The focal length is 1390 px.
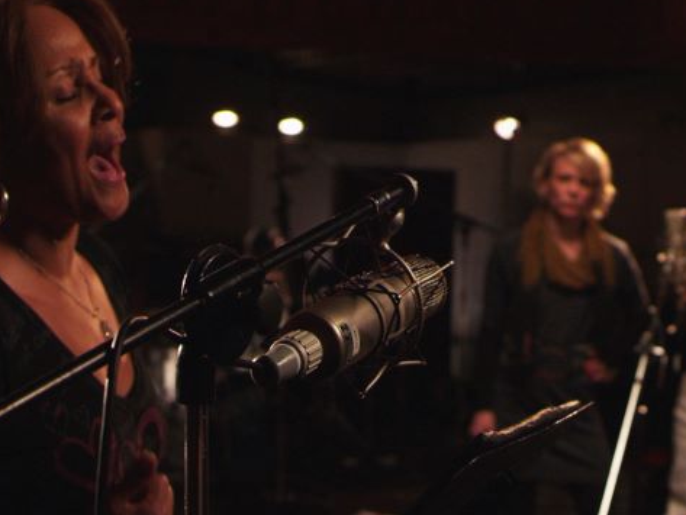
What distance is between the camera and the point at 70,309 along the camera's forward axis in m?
1.70

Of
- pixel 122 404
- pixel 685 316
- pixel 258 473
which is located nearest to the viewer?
pixel 122 404

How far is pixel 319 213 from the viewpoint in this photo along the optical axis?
23.6 feet

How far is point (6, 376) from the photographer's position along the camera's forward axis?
152 centimetres

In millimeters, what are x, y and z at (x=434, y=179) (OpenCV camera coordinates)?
(527, -451, 7987)

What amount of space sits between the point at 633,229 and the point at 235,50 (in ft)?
7.73

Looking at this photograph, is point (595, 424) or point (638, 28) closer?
point (595, 424)

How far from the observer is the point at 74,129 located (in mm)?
1648

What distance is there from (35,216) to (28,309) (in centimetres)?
14

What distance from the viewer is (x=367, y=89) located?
294 inches

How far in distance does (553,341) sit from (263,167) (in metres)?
2.96

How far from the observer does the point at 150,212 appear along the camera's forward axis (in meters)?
6.87

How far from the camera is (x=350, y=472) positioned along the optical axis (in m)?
7.95

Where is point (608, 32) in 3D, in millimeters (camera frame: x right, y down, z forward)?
(1211, -1026, 6318)

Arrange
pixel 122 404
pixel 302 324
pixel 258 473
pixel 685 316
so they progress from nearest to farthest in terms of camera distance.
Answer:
pixel 302 324 < pixel 122 404 < pixel 685 316 < pixel 258 473

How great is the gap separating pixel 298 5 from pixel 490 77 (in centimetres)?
182

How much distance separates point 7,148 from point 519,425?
690 mm

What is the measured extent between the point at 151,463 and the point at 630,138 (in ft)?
20.2

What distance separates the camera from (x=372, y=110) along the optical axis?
7.57m

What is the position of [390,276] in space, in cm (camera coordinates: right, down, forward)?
(5, 2, 138)

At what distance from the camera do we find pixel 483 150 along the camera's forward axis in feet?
26.1

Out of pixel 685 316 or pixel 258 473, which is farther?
pixel 258 473

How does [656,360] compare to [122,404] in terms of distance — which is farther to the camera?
[656,360]
